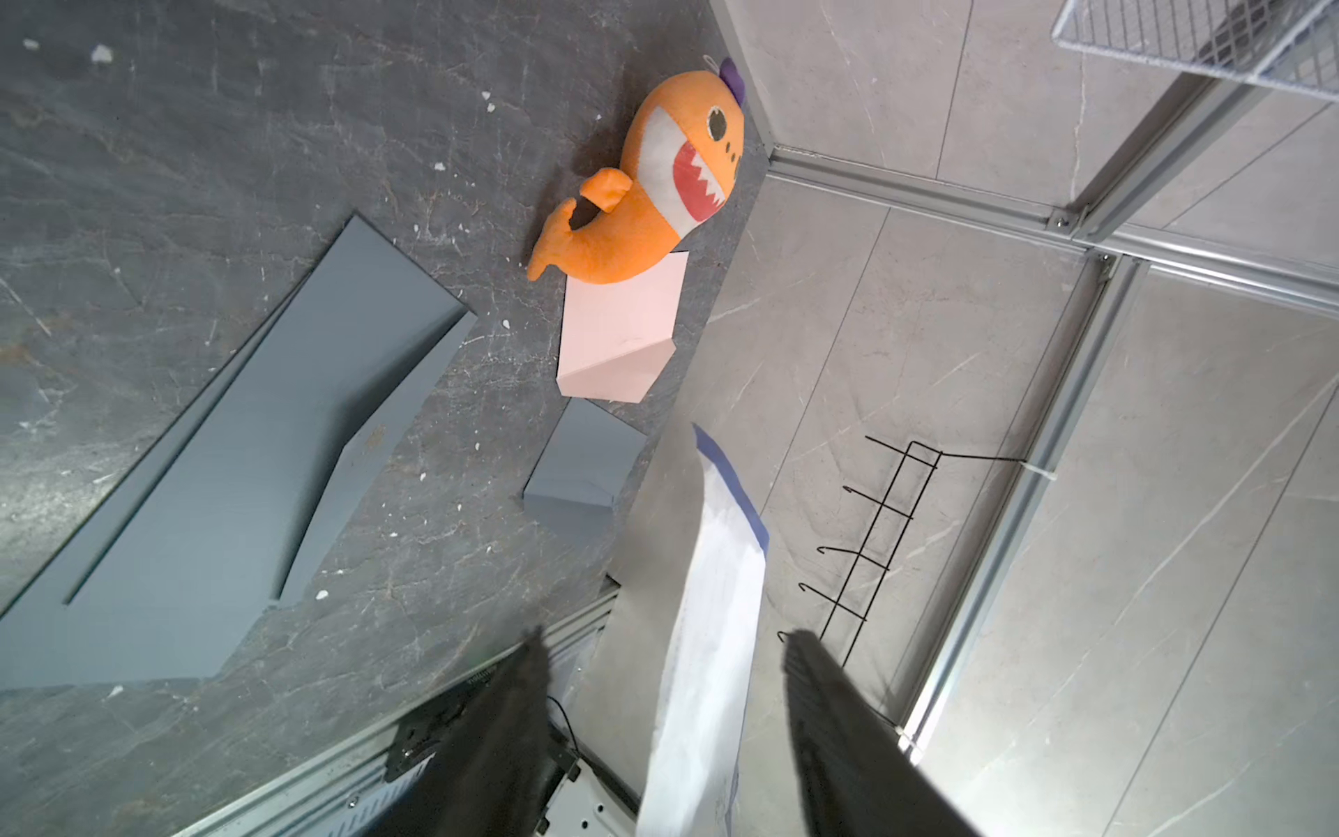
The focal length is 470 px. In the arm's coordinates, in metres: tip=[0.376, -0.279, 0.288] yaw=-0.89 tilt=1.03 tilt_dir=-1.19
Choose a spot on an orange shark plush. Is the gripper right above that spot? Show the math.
Orange shark plush: at (671, 184)
Going straight down, the gripper lands at: (138, 291)
Offset right in the image ≈ 0.313 m
Offset up in the image ≈ -0.033 m (measured in the arm's xy plane; from this camera angle, the point appears above the landing spot)
Image right, in the arm's axes = (cos(yaw), sin(yaw)) = (cos(-0.89), sin(-0.89)) = (0.629, -0.777)
Image up, in the arm's axes = (-sin(yaw), cos(yaw)) = (0.777, 0.629)
Move = offset right × image right + offset up × image up = 0.313 × (0.629, -0.777) + (-0.033) × (0.777, 0.629) = (0.171, -0.264) m
Target = tip + move = (0.376, -0.279) + (0.171, -0.264) = (0.547, -0.543) m
Length of the move = √(0.171² + (-0.264)²) = 0.315 m
Lined up (within 0.02 m)? 0.315 ≥ 0.02, so no
